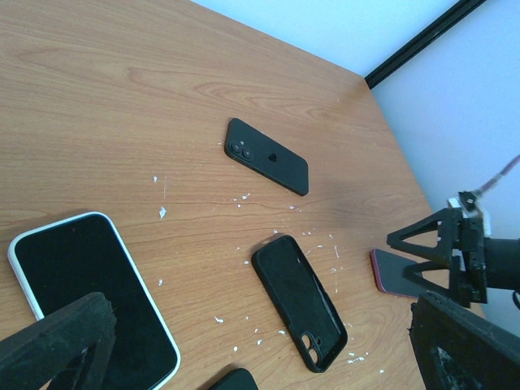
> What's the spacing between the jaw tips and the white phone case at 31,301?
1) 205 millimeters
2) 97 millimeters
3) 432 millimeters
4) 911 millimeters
1
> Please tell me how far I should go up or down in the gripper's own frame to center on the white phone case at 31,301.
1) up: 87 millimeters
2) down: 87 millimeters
2
